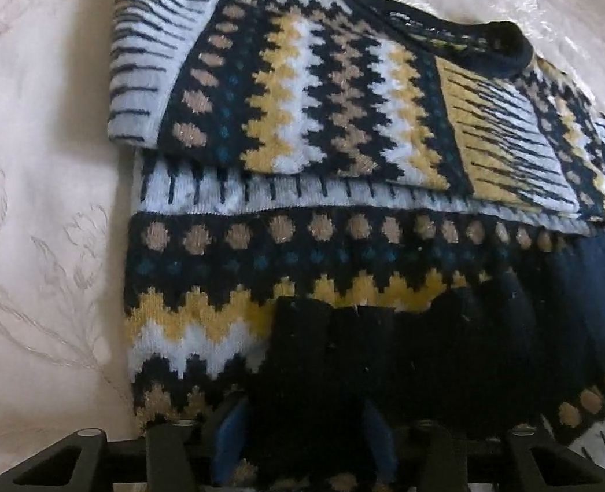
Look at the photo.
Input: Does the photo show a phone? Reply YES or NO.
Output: NO
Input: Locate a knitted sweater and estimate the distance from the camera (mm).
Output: (342, 110), 205 mm
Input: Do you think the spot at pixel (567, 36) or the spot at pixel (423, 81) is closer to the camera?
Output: The spot at pixel (423, 81)
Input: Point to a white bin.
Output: The camera can't see the white bin from here.
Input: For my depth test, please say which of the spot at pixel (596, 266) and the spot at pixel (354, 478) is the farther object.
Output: The spot at pixel (596, 266)
